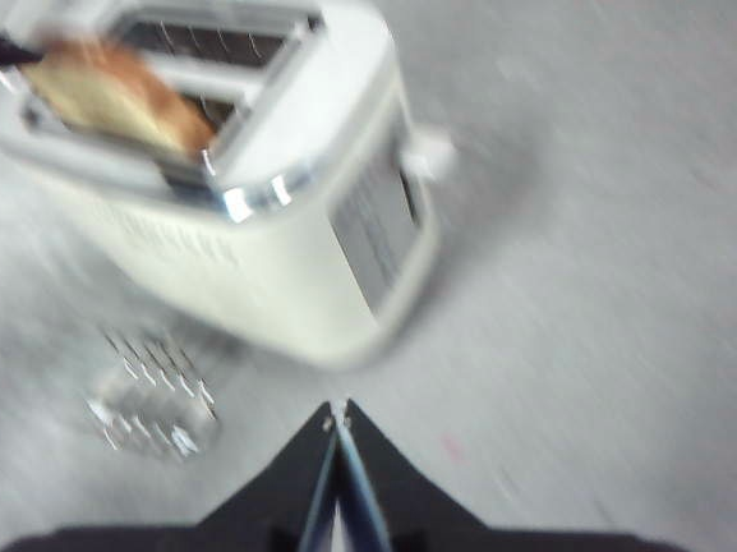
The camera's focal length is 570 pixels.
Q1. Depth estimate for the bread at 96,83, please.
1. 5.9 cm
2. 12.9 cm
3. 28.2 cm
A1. 3

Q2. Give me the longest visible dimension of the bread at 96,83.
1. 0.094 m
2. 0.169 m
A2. 1

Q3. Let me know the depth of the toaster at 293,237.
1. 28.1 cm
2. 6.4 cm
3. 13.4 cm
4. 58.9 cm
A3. 1

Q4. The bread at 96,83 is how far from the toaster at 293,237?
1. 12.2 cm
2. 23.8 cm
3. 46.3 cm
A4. 1

